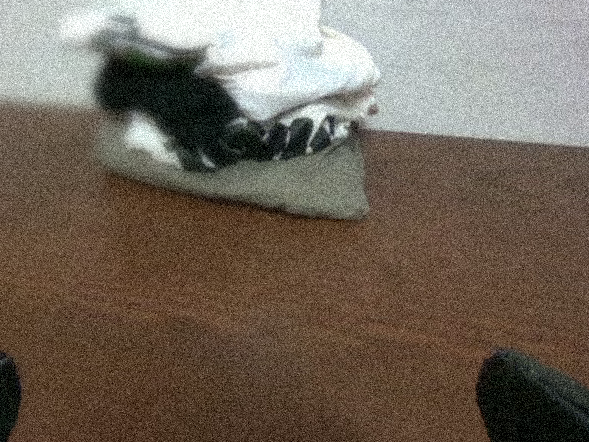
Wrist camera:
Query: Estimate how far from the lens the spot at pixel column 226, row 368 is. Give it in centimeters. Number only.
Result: 29.7
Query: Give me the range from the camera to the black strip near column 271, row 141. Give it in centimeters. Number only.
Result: 42.3
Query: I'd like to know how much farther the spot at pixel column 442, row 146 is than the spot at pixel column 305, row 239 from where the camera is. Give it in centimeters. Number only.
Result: 17.4
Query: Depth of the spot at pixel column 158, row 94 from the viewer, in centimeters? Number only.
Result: 41.1
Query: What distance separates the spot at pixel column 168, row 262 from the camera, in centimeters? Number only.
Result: 37.2
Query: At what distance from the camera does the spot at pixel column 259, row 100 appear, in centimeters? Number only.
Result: 41.0
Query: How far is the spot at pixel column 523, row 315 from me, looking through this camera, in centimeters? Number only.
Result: 36.0
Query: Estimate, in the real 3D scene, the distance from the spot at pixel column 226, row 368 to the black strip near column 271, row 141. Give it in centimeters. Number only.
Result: 20.3
